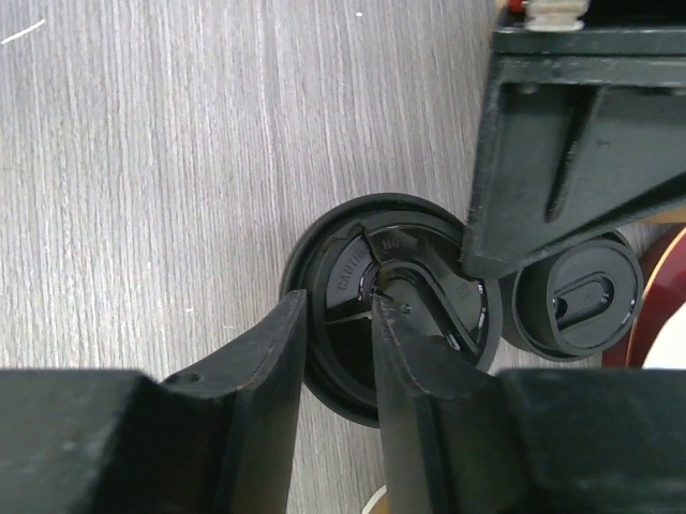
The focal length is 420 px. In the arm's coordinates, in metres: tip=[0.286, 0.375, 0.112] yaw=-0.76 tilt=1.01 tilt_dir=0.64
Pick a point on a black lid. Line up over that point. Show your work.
Black lid: pixel (389, 245)
Going straight down, the gripper lands at: (336, 307)
Gap right in the picture ~ 0.019 m
Gap up in the picture ~ 0.022 m
Picture right, in the arm's axes = (cos(yaw), sin(yaw)) = (cos(-0.76), sin(-0.76)) = (0.725, -0.689)
Picture up, in the arm's axes = (-sin(yaw), cos(yaw)) = (0.689, 0.725)
Move = gap right * picture right + gap up * picture up = 0.019 * (0.725, -0.689) + 0.022 * (0.689, 0.725) = (0.029, 0.003) m
Target = tip + move = (0.286, 0.375) + (0.029, 0.003) = (0.315, 0.378) m
Distance to move = sqrt(0.029**2 + 0.003**2) = 0.029 m
Lined up to begin with (within 0.02 m)? 0.029 >= 0.02, so no
